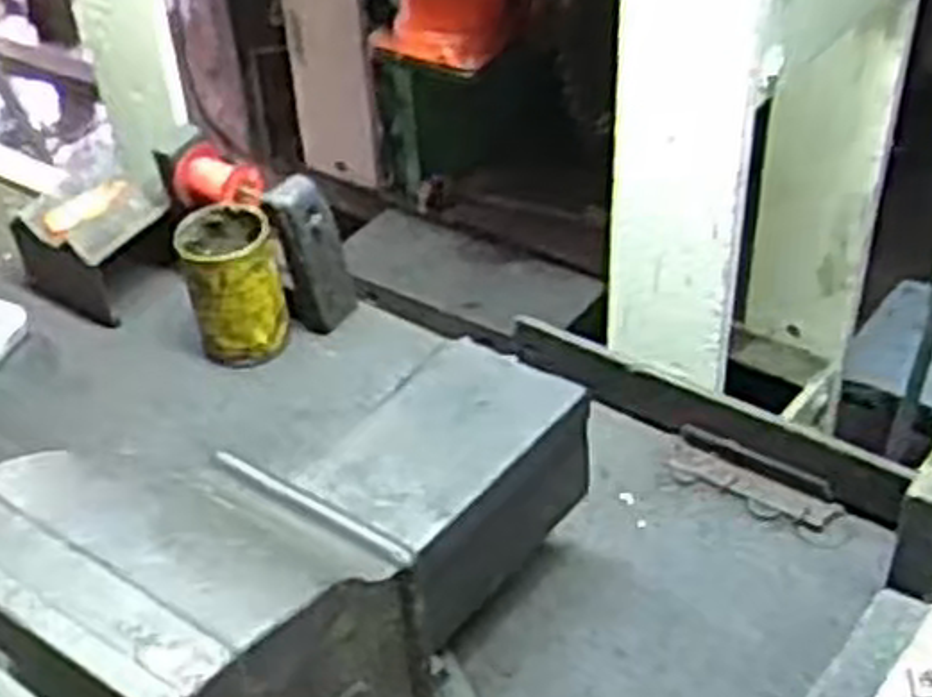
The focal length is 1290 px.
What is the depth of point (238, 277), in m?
1.035
